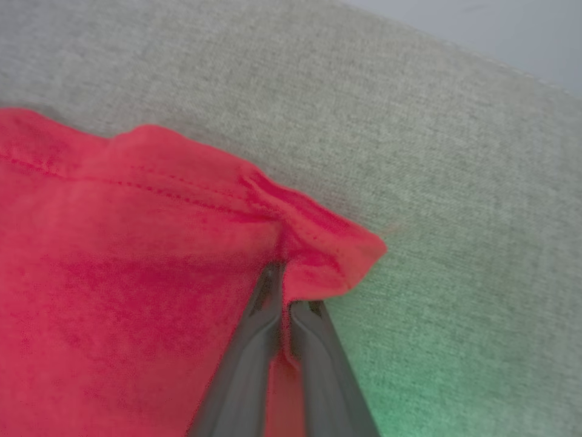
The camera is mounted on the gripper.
<question>Say how far point (425, 399) is from point (199, 70). Measure in inches. Round it.</question>
<answer>6 inches</answer>
<question>For this image, determine the depth of point (451, 381). Measure in inches. Round it.</question>
<answer>4 inches</answer>
<question>What is the depth value of point (453, 399)? Measure in inches. Round it.</question>
<answer>4 inches</answer>
